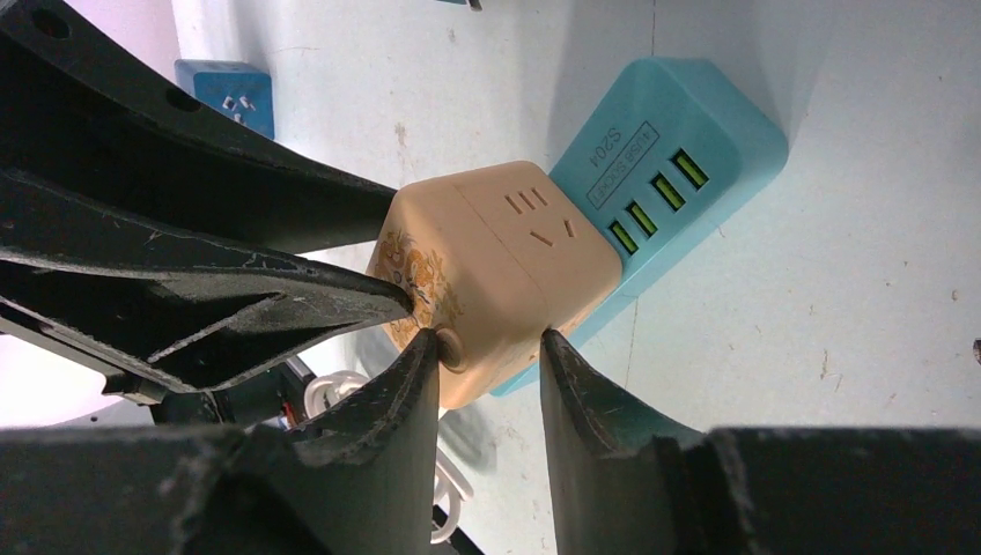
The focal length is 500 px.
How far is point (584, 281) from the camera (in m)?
0.147
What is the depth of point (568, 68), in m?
0.198
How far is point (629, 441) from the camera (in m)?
0.069
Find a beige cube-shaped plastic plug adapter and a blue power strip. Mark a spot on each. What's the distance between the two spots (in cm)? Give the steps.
Beige cube-shaped plastic plug adapter: pixel (492, 249), depth: about 13.8 cm
Blue power strip: pixel (676, 153), depth: about 14.0 cm
Gap in the image plane: about 5.9 cm
Depth gap = 14.0 - 13.8 = 0.2 cm
Straight-line distance = sqrt(gap in the image plane^2 + depth gap^2) = sqrt(5.9^2 + 0.2^2) = 5.9 cm
